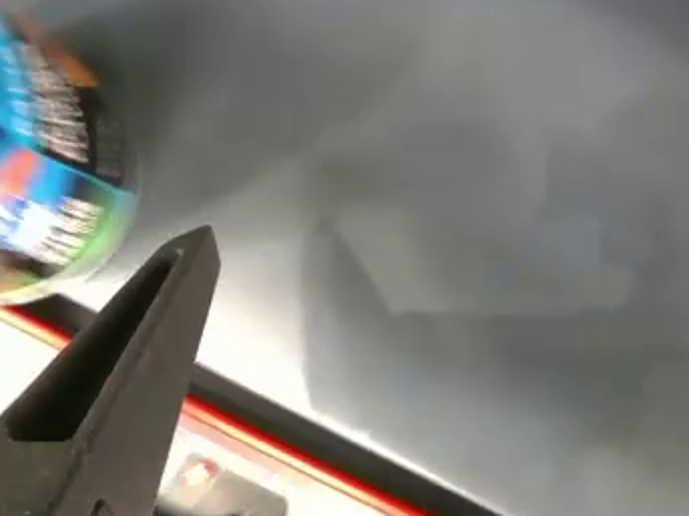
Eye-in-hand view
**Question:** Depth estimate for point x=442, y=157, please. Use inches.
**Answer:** 6.6 inches

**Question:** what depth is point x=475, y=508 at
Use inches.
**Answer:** 6.3 inches

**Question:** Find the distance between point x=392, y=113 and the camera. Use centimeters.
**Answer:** 17.0 centimeters

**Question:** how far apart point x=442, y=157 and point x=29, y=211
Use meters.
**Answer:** 0.094 meters

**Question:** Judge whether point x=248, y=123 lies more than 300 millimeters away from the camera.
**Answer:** Nope

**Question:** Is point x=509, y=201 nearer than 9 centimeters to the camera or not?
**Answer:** Nope

